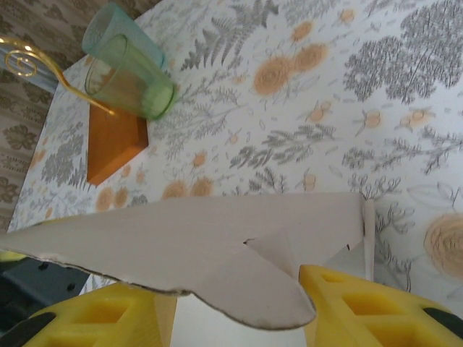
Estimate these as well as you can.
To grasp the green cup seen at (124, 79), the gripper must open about 7.5 centimetres.
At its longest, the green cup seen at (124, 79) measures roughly 10.7 centimetres.
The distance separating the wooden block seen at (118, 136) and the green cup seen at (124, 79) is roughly 11.2 centimetres.
